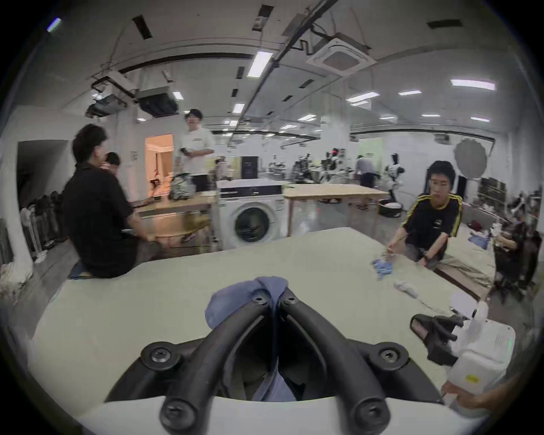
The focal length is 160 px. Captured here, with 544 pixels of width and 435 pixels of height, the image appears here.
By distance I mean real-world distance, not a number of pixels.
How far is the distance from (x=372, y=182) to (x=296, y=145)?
5.26 m

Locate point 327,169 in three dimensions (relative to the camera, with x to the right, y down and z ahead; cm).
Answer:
(162.3, -140.6, 439.2)

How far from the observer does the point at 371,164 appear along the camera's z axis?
3.37 m

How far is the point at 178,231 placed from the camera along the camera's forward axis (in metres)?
1.40

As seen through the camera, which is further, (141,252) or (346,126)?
(346,126)

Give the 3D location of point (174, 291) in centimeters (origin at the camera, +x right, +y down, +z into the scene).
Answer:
(-40.5, 30.6, 54.5)

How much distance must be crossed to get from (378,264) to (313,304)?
0.45m

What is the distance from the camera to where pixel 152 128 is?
4321 mm

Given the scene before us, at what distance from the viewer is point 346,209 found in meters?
3.89

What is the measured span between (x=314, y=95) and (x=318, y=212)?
6.14 metres

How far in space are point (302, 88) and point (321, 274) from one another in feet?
29.39

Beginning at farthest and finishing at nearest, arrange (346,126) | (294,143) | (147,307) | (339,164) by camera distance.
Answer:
(294,143)
(346,126)
(339,164)
(147,307)

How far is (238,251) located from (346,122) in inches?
289.57

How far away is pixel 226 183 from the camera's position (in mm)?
1461

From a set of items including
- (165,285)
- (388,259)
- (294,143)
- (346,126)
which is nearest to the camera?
(165,285)

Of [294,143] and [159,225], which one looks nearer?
[159,225]

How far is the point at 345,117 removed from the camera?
566.0 cm

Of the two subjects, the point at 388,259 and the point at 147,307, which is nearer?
the point at 147,307

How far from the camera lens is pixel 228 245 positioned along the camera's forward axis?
1.45m

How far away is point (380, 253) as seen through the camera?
2.708ft

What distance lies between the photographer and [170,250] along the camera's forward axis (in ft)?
5.88

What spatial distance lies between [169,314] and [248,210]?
1.10 m

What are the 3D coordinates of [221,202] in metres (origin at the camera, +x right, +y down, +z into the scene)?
(-0.425, -0.127, 1.311)
